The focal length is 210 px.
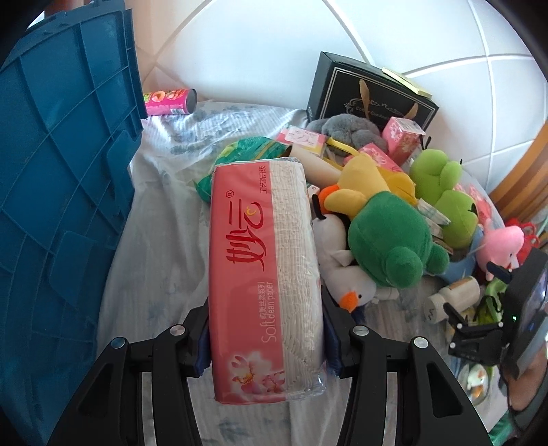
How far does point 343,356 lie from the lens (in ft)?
0.215

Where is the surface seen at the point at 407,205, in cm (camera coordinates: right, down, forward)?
(15.8, -3.3, 20.5)

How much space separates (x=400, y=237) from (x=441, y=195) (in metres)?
0.232

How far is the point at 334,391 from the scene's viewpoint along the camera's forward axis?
197mm

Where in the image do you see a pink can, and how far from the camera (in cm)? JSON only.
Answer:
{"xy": [170, 101], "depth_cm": 38.3}

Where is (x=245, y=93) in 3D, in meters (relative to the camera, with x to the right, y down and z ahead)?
(-0.066, -0.377, 0.473)

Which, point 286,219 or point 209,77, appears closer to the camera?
point 286,219

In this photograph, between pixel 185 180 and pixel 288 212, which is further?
pixel 185 180

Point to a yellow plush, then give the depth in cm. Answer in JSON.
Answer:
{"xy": [366, 182], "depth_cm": 24.3}

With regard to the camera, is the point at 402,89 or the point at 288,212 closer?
the point at 288,212

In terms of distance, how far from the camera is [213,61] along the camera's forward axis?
38.6 cm

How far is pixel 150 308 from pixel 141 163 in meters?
0.262

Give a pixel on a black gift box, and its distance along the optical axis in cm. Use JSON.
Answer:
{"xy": [373, 93], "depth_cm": 31.8}

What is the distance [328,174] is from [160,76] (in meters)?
0.535

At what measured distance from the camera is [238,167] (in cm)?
11.0

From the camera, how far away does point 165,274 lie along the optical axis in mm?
246

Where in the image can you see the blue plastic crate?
(58, 192)

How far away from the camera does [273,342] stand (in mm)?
79

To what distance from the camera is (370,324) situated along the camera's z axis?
246 mm

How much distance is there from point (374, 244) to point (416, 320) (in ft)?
0.606

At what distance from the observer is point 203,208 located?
0.948 ft

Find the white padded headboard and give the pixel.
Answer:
(274, 51)
